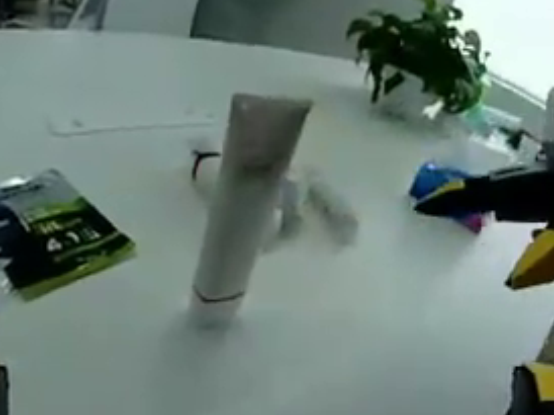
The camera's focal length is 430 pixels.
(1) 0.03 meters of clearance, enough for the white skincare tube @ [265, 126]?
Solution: no
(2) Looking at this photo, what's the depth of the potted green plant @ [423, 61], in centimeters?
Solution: About 99.4 centimeters from the camera.
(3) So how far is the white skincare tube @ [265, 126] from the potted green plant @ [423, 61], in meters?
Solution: Close to 0.886 meters.
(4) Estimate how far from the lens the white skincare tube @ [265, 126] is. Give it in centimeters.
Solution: I'd estimate 24.8 centimeters.
